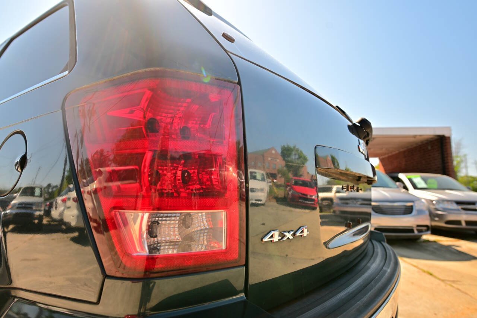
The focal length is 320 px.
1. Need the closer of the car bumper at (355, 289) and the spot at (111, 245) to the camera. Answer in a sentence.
Measured from the camera, the closer of the car bumper at (355, 289) and the spot at (111, 245) is the spot at (111, 245).
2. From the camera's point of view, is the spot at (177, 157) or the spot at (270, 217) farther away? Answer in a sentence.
Of the spot at (270, 217) and the spot at (177, 157), the one farther from the camera is the spot at (270, 217).
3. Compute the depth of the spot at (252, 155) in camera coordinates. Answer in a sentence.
From the lens, the spot at (252, 155) is about 1.093 m away.
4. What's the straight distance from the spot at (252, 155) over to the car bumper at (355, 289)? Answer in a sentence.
Between the spot at (252, 155) and the car bumper at (355, 289), the distance is 0.833 m.
